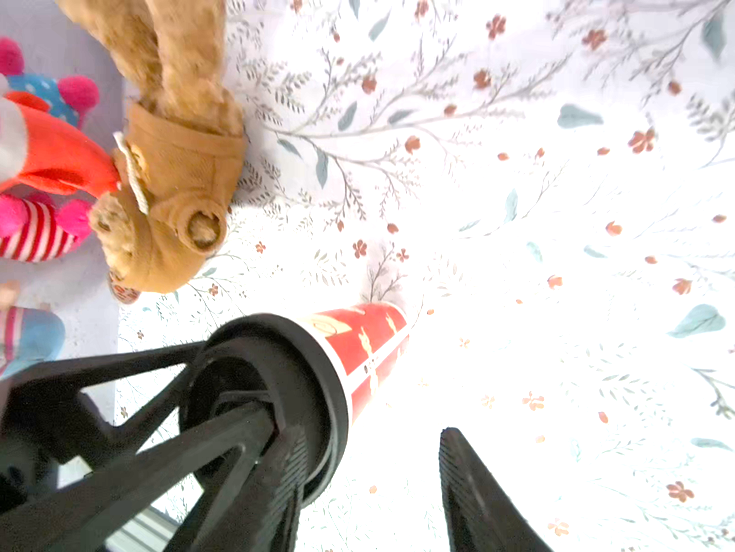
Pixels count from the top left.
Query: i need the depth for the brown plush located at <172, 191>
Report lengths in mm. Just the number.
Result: 306
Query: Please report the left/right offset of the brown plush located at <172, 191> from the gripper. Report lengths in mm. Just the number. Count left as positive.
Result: 199
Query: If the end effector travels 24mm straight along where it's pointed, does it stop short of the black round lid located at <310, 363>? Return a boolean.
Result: True
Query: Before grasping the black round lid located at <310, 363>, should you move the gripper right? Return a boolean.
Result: False
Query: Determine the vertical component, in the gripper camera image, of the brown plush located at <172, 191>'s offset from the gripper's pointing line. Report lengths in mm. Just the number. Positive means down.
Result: -17
